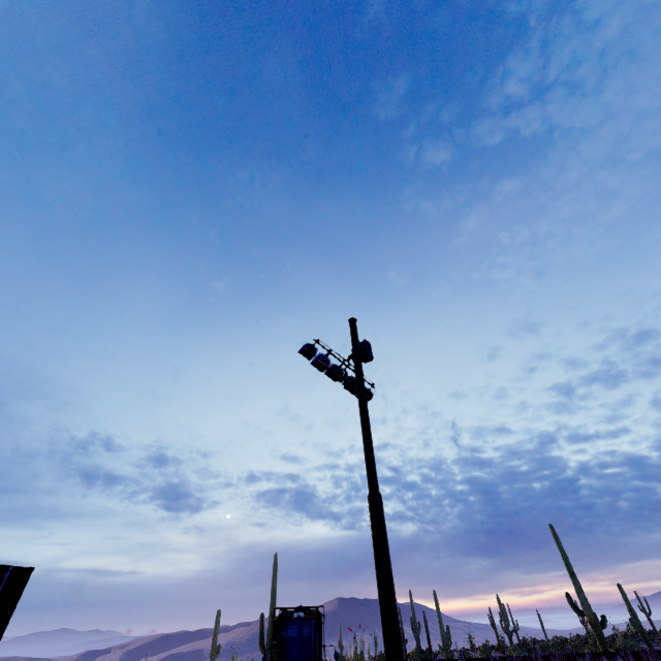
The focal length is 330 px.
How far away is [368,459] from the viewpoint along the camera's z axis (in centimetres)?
811

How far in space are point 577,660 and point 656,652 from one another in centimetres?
348

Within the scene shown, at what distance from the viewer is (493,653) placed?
68875mm

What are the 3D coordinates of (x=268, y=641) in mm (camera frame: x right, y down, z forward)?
(-5102, 25424, 26984)

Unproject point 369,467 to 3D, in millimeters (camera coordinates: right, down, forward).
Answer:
(935, 3303, 7977)

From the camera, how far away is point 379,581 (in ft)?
21.2

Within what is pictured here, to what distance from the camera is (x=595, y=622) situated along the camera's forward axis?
24344 millimetres

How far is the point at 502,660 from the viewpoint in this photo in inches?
666

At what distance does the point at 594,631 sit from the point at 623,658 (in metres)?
11.7

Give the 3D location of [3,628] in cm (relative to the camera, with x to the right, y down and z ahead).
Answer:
(-821, 748, 830)

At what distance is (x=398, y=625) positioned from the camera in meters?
6.03

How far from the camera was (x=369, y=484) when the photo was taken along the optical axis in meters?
7.73

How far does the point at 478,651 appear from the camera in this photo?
58562 millimetres

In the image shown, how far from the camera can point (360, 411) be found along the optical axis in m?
9.02
